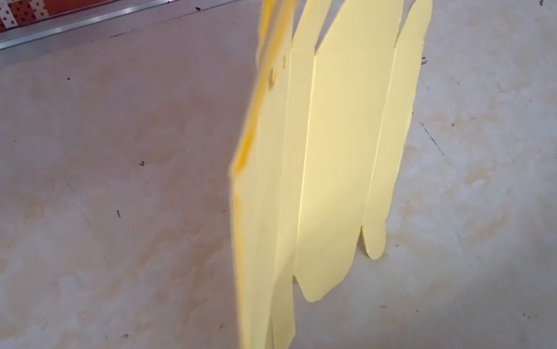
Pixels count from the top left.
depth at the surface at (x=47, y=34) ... 35 centimeters
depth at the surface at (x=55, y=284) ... 26 centimeters
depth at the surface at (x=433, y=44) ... 46 centimeters
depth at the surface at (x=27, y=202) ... 28 centimeters
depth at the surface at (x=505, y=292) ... 37 centimeters
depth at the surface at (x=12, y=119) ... 30 centimeters
